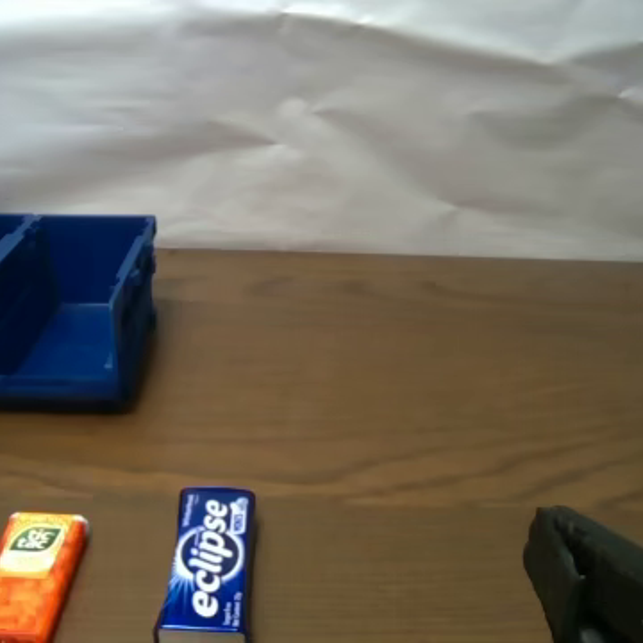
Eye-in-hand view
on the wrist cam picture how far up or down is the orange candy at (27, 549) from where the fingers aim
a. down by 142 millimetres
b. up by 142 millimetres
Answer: a.
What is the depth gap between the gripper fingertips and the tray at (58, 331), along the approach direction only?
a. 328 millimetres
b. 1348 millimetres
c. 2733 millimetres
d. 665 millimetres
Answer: a.
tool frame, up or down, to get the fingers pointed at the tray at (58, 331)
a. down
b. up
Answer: a.
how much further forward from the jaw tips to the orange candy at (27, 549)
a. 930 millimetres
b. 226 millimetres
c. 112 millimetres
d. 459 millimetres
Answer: c.
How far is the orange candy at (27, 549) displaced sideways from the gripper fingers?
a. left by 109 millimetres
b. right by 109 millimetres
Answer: a.
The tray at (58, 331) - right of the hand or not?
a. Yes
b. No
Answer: b.
